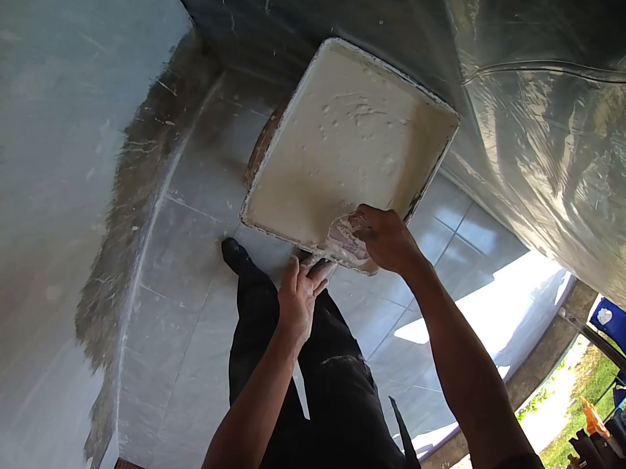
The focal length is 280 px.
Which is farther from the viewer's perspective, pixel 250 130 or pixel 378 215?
pixel 250 130

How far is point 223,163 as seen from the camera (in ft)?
3.00

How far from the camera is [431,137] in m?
0.48

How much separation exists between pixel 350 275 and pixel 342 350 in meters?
0.42

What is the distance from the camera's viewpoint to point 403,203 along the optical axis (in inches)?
19.53

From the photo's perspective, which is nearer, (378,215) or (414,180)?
(378,215)

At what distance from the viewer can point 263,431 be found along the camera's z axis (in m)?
0.31

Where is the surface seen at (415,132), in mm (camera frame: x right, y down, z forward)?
(194, -197, 477)

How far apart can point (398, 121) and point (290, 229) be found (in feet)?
0.92

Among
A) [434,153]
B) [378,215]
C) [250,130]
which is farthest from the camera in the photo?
[250,130]

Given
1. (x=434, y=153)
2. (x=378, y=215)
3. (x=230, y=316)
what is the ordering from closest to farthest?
1. (x=378, y=215)
2. (x=434, y=153)
3. (x=230, y=316)

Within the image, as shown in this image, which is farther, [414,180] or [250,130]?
[250,130]

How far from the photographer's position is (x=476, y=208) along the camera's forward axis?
1.14m

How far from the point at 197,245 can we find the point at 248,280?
0.28m

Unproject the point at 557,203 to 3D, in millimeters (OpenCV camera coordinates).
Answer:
(557, -85, 445)

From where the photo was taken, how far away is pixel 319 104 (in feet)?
1.43

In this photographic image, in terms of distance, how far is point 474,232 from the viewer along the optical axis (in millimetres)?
1152

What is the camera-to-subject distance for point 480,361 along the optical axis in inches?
10.83

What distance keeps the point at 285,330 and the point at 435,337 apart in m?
0.21

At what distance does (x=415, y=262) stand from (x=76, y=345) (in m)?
0.86

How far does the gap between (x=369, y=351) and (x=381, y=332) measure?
114mm

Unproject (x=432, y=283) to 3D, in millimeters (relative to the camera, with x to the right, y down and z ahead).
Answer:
(159, 63, 341)

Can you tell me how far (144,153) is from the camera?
590mm
